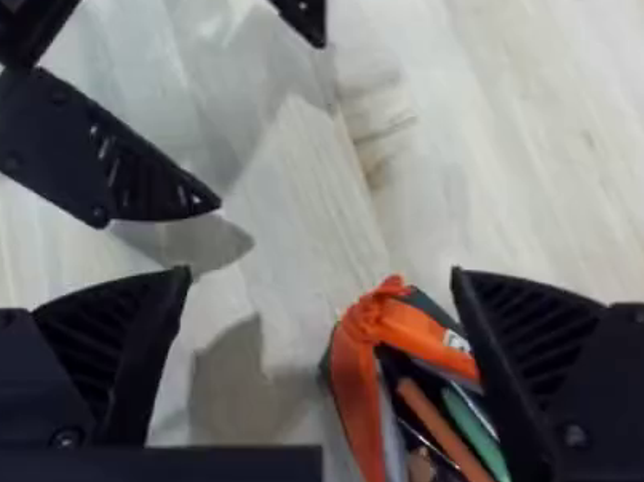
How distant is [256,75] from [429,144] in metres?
0.123

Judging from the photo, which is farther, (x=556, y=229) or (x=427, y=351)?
(x=556, y=229)

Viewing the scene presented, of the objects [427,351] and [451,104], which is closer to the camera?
[427,351]

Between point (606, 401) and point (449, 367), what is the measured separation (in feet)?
0.564

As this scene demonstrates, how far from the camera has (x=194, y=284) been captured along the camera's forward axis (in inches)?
14.33

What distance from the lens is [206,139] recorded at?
14.99 inches

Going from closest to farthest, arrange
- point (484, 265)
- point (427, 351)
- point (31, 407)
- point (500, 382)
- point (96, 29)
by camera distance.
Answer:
point (31, 407) → point (500, 382) → point (427, 351) → point (484, 265) → point (96, 29)

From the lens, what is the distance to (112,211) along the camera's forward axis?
0.233m

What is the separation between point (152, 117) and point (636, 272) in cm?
32.2

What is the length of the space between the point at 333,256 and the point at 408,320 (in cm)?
9.1

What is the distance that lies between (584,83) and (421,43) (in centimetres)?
11.0

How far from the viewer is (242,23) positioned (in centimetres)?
39.5

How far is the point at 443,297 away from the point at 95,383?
10.37 inches

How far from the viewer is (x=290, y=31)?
0.393 metres

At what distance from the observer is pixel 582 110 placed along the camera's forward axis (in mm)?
381

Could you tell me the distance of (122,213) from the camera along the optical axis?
0.244 metres

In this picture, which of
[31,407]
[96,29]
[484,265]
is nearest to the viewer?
[31,407]

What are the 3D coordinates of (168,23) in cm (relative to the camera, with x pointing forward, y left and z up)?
(39.6, 10.5, 15.0)

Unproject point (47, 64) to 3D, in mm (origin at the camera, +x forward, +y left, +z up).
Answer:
(392, 187, 120)

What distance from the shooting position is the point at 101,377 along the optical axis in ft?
0.428

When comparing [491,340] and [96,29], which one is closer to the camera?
[491,340]

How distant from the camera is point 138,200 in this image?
24.8 cm

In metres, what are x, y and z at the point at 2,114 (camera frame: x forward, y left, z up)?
(0.213, 0.118, 0.047)
